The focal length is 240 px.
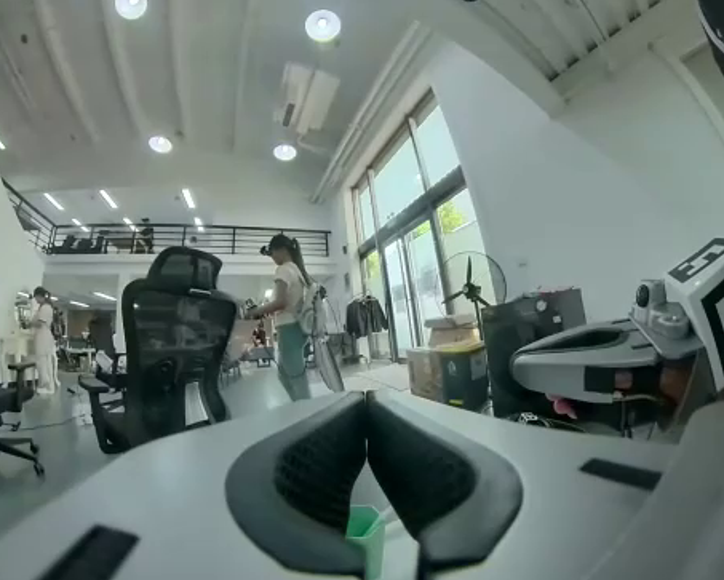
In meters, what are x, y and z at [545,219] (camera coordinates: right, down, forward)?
(1.927, -0.717, 2.098)

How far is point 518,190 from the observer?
2.32m

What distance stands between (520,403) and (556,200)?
198.9 cm

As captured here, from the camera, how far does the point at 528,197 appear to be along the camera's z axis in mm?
2237

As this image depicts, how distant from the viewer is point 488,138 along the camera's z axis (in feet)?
8.36

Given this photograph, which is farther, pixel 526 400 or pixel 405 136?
pixel 405 136

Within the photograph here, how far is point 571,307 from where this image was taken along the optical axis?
1361mm

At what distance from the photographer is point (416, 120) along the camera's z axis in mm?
4123

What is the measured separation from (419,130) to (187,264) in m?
4.79

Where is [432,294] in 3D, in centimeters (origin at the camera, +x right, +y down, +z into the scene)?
(125.0, 9.2, 419.3)

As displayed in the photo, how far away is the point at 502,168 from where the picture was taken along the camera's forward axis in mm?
2459

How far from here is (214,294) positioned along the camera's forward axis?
94.9 cm

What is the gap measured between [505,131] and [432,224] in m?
1.91

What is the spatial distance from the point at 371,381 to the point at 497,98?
4353 millimetres

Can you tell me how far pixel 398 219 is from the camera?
15.444 ft

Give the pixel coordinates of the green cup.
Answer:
[362,542]

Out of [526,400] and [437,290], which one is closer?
[526,400]
